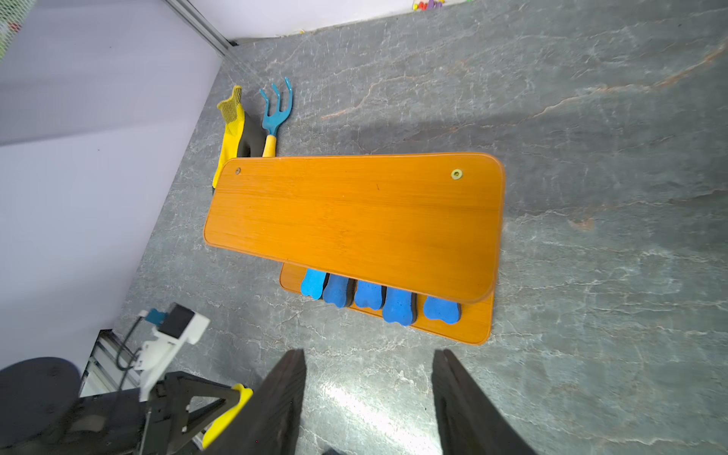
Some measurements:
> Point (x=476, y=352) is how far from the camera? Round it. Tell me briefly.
It's about 0.27 m away.
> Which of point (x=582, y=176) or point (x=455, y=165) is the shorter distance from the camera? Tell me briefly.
Point (x=455, y=165) is nearer the lens.
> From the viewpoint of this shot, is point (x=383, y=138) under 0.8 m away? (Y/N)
Y
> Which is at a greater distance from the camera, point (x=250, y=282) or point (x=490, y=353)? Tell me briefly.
It would be point (x=250, y=282).
